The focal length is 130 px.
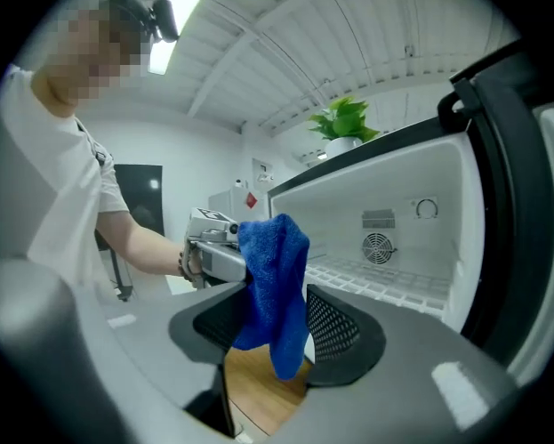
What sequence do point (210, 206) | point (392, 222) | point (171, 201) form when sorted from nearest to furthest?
point (392, 222)
point (171, 201)
point (210, 206)

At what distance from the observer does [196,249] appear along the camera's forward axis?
0.567 feet

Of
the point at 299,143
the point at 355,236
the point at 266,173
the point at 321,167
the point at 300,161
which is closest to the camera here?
the point at 321,167

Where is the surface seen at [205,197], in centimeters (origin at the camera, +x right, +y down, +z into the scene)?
(-95.2, -33.0, 165.7)

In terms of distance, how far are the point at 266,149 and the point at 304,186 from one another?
2.49 metres

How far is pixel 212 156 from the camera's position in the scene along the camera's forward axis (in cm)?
173.4

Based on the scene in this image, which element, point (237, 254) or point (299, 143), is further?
point (299, 143)

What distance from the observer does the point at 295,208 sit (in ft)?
1.29

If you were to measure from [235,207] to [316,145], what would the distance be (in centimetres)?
281.8

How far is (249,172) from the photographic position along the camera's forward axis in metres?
2.05

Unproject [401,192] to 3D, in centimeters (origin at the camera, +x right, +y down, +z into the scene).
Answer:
(28.2, -6.5, 23.5)

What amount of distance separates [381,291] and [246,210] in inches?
57.20

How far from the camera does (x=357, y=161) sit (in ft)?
0.46

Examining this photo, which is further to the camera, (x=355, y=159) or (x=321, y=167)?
(x=321, y=167)

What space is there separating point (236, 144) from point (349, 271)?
7.879ft

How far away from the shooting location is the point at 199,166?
5.245 feet

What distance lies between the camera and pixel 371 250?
31.0 cm

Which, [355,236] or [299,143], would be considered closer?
[355,236]

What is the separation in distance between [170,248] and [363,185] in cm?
38.4

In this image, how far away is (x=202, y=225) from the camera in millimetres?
191

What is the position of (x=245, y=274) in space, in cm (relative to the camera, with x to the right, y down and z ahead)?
(-2.6, 4.4, 10.7)

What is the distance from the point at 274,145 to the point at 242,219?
1900 millimetres

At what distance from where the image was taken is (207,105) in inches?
58.63
